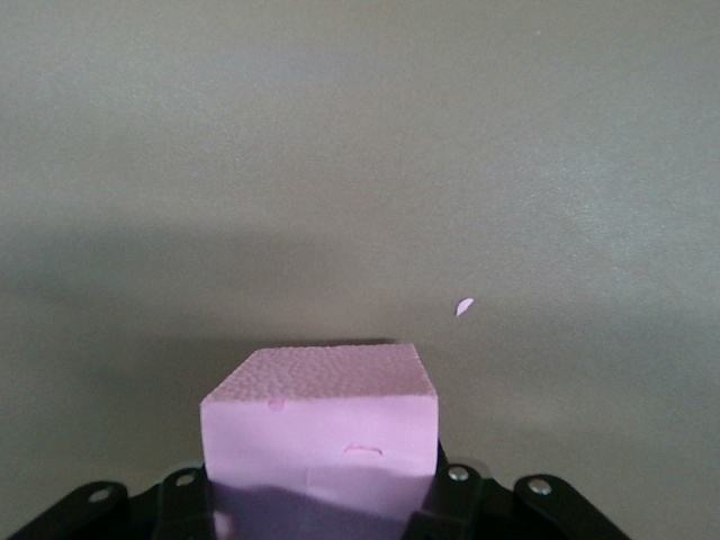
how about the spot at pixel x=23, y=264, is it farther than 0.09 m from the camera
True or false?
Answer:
True.
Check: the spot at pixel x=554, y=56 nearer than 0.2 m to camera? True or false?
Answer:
True.
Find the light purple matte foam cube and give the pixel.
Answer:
x=320, y=433
